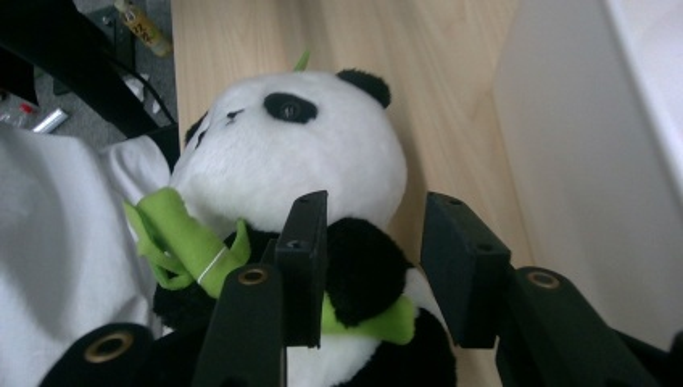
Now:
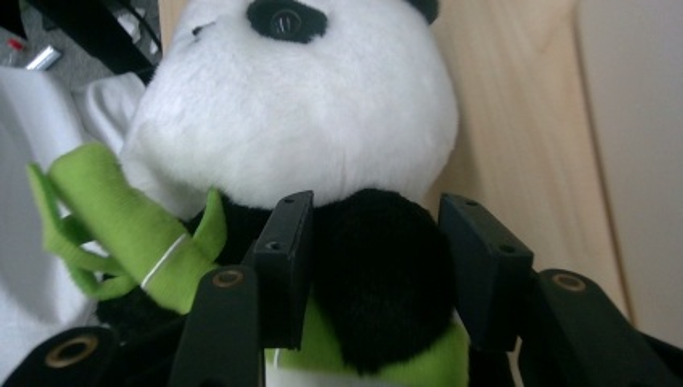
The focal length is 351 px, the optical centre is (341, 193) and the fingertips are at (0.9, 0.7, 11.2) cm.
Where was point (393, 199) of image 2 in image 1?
[365, 223]
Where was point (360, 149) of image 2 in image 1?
[341, 191]
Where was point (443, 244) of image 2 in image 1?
[401, 256]
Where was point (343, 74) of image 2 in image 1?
[330, 143]
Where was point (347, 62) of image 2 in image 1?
[331, 135]
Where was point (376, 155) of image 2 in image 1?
[351, 195]
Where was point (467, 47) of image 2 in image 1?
[417, 117]
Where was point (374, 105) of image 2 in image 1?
[349, 163]
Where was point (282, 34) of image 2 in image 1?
[288, 118]
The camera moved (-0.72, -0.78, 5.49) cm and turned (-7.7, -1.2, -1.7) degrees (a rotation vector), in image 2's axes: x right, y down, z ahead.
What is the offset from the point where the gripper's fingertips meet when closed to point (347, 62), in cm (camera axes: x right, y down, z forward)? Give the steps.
Same point in image 1: (331, 135)
Lens distortion: small
Corrected for the turn = (331, 135) rotated by (7.7, 1.2, 1.7) degrees = (341, 85)
Parallax in y = 85 - 62 = 23 px
Pixels from centre = 85 - 193 = -108 px
Depth = (focal length * move down - pixels from centre * move ahead) / parallax = (351 * (-0.78) - (-108) * 5.49) / 23 = (-273.78 - (-592.92)) / 23 = 319.14 / 23 = 13.9 cm
Right of the camera = (x - centre x) * depth / focal length = (347 - 341) * 13.9 / 351 = 0.2 cm
Down from the camera = (y - centre y) * depth / focal length = (62 - 193) * 13.9 / 351 = -5.2 cm
Offset = (right, down, depth) - fingertips = (0.2, -5.2, 13.9) - (0.9, 0.7, 11.2) = (-0.7, -5.9, 2.7) cm
Between the fingers? no
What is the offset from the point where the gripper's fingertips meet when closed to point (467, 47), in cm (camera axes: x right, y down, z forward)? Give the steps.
Same point in image 1: (417, 117)
Lens distortion: small
Corrected for the turn = (417, 117) rotated by (7.7, 1.2, 1.7) degrees = (431, 68)
Parallax in x = 431 - 467 = -36 px
Pixels from centre = 431 - 341 = 90 px
Depth = (focal length * move right - pixels from centre * move ahead) / parallax = (351 * (-0.72) - 90 * 5.49) / (-36) = (-252.72 - 494.1) / (-36) = -746.82 / (-36) = 20.7 cm
Right of the camera = (x - centre x) * depth / focal length = (467 - 341) * 20.7 / 351 = 7.4 cm
Down from the camera = (y - centre y) * depth / focal length = (47 - 193) * 20.7 / 351 = -8.6 cm
Offset = (right, down, depth) - fingertips = (7.4, -8.6, 20.7) - (0.9, 0.7, 11.2) = (6.5, -9.3, 9.5) cm
Between the fingers? no
